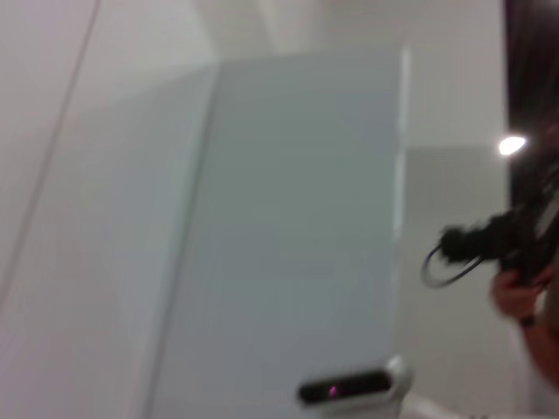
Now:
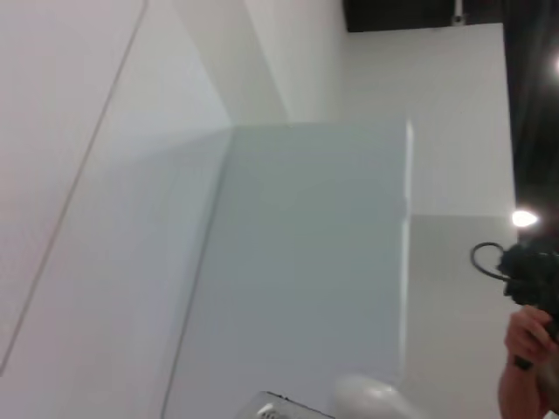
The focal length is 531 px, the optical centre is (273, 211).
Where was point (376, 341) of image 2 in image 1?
[376, 276]
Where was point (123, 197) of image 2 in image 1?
[110, 145]
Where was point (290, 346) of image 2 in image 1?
[290, 286]
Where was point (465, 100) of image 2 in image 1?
[457, 22]
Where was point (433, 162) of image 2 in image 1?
[425, 90]
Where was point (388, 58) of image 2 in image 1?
out of view
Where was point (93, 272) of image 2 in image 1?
[86, 224]
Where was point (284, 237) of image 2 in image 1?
[278, 177]
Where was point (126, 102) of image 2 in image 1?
[103, 42]
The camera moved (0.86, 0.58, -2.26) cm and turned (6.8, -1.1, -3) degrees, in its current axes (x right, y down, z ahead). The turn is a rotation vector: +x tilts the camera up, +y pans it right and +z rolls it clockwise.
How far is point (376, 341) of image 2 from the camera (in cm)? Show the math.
Same point in image 1: (376, 276)
Lens distortion: small
Corrected for the turn = (376, 276) rotated by (-6.8, 1.1, 3) degrees = (384, 347)
Disparity in x = 384 - 376 = 8 px, too small to triangulate
Depth ≈ 87.8 cm
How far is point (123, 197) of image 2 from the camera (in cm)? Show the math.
Same point in image 1: (110, 145)
Lens distortion: small
Corrected for the turn = (110, 145) rotated by (-6.8, 1.1, 3) degrees = (124, 200)
Disparity in y = 200 - 197 = 3 px, too small to triangulate
Depth ≈ 81.2 cm
